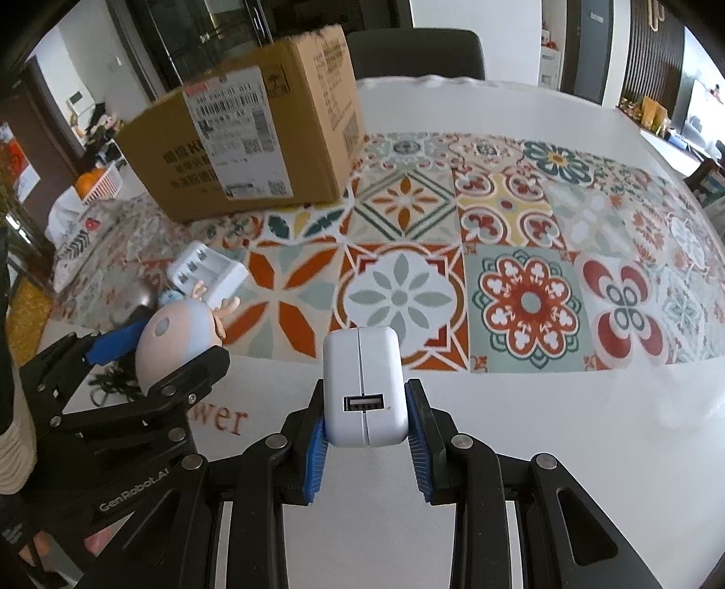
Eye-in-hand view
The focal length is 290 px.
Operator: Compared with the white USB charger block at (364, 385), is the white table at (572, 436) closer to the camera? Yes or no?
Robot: No.
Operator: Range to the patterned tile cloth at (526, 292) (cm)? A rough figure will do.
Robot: Roughly 17 cm from the viewpoint.
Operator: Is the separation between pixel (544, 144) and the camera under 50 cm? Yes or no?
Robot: Yes.
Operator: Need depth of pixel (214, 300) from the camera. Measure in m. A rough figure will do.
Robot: Roughly 0.20 m.
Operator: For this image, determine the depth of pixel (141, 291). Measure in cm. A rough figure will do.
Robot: Its depth is about 22 cm.
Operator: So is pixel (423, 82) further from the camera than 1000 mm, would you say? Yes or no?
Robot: No.
